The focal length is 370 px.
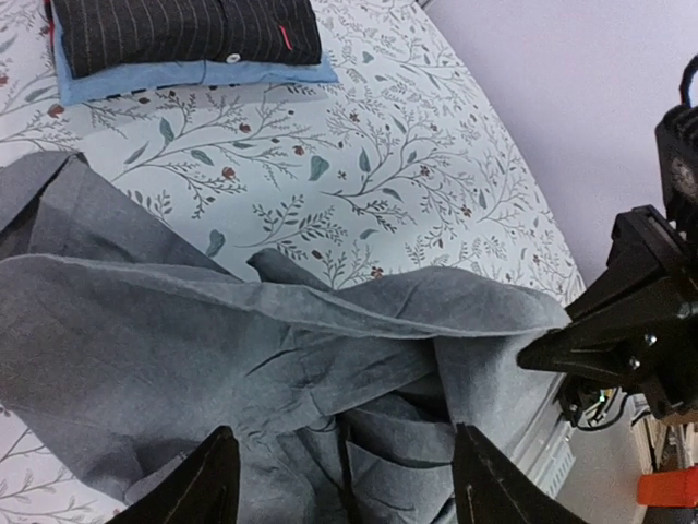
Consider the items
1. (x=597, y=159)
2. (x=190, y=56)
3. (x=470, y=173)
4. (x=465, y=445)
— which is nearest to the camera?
(x=465, y=445)

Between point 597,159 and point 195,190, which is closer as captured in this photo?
point 195,190

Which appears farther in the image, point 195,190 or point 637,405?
point 637,405

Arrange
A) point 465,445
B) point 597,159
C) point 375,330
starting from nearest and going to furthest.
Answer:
point 465,445, point 375,330, point 597,159

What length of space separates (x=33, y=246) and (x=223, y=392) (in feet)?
0.481

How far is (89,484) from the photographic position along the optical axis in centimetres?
16.3

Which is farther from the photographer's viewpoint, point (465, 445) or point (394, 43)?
point (394, 43)

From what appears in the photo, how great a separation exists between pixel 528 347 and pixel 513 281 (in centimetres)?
33.8

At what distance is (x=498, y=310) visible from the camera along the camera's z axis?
146 mm

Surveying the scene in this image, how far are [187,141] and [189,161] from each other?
0.020m

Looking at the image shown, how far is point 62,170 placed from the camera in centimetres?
19.1

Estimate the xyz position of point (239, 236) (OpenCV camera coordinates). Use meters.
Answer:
(-0.083, -0.016, 0.283)

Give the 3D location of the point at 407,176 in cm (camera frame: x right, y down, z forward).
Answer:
(7.0, -9.2, 41.1)

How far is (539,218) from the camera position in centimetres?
56.4

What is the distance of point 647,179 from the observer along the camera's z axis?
0.485m

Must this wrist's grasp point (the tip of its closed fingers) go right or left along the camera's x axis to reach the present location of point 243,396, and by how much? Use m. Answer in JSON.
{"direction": "left", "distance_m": 0.061}

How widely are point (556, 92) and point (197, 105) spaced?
60.3 cm

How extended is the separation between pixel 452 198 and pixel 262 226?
0.827 feet

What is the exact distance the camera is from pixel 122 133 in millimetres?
254

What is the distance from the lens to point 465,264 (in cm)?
41.5

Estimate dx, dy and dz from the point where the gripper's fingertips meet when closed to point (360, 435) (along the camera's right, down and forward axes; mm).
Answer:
(9, 55, 114)

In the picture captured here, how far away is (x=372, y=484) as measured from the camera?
0.197 meters

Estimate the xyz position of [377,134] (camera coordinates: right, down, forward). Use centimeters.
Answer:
(3.7, -14.1, 41.1)

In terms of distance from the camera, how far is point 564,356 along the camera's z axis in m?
0.152

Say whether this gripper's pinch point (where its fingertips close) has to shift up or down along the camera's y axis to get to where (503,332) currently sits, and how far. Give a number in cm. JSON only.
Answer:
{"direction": "up", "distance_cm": 2.1}

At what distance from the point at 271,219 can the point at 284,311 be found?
0.560ft

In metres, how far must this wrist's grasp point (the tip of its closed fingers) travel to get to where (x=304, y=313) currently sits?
0.062
